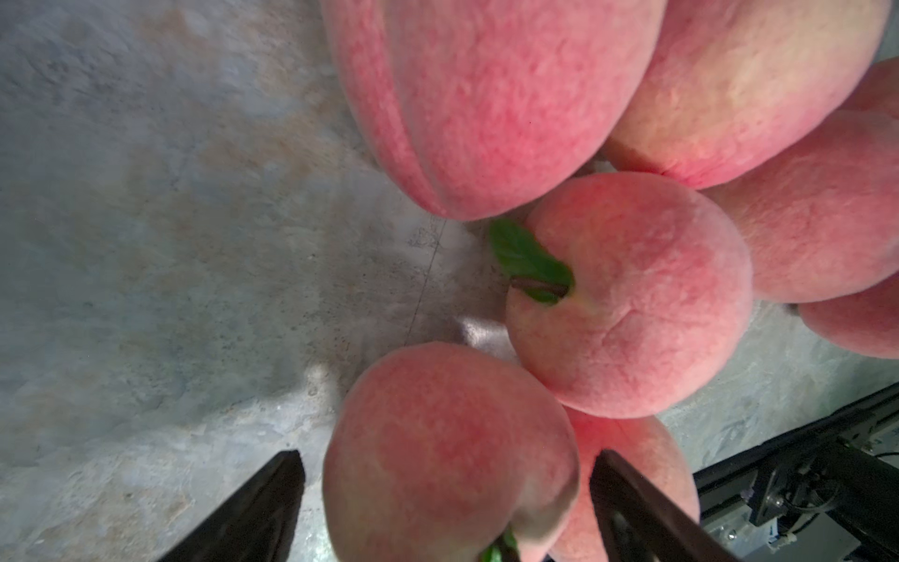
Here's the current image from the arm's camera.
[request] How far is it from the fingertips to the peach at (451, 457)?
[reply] Roughly 23 mm
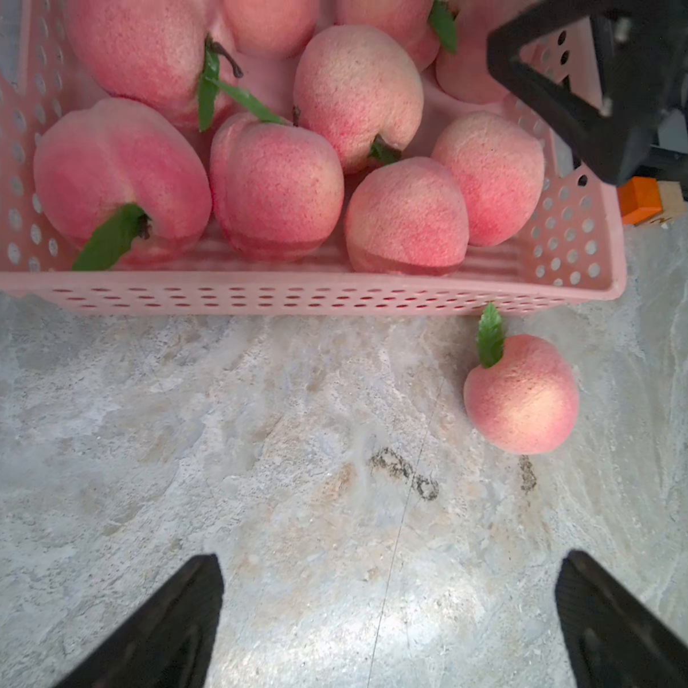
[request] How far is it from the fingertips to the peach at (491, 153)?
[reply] Roughly 227 mm
